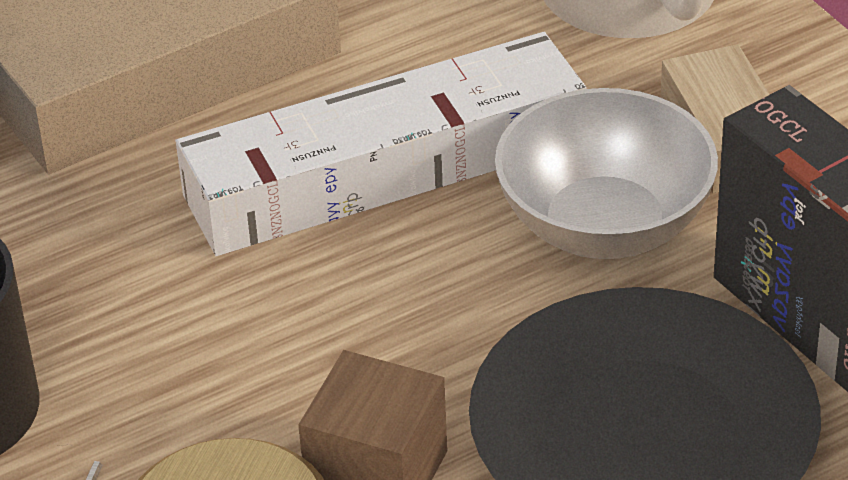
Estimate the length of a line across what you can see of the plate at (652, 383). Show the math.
Physical size ≈ 14.3 cm
Endpoints: (473, 383), (813, 383)
Size in pixels = 813 - 473 = 340 px
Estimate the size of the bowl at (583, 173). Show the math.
Physical size ≈ 9.8 cm
Endpoints: (497, 173), (715, 173)
Size in pixels = 715 - 497 = 218 px
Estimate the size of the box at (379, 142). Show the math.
Physical size ≈ 19.3 cm
Endpoints: (186, 200), (583, 83)
Size in pixels = √((583 - 186)² + (200 - 83)²) = 414 px
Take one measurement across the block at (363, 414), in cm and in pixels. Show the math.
Physical size ≈ 6.1 cm
Endpoints: (304, 414), (445, 414)
Size in pixels = 445 - 304 = 141 px
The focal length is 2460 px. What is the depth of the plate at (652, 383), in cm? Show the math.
Depth = focal length × physical size / size in pixels = 2460 × 14.3 / 340 = 103.5 cm
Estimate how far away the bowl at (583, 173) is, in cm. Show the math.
Depth = focal length × physical size / size in pixels = 2460 × 9.8 / 218 = 110.6 cm
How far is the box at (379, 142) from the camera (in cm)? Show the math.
Depth = focal length × physical size / size in pixels = 2460 × 19.3 / 414 = 114.7 cm
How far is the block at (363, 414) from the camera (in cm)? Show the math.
Depth = focal length × physical size / size in pixels = 2460 × 6.1 / 141 = 106.4 cm
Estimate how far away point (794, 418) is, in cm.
102.2
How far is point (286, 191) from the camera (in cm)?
111.8
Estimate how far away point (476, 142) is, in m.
1.15
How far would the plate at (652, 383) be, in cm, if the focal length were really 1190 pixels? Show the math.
Depth = focal length × physical size / size in pixels = 1190 × 14.3 / 340 = 50.0 cm
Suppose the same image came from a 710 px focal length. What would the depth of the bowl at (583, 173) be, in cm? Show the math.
Depth = focal length × physical size / size in pixels = 710 × 9.8 / 218 = 31.9 cm
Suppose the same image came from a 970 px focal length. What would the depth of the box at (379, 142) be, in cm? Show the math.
Depth = focal length × physical size / size in pixels = 970 × 19.3 / 414 = 45.2 cm
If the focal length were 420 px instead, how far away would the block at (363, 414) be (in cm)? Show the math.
Depth = focal length × physical size / size in pixels = 420 × 6.1 / 141 = 18.2 cm
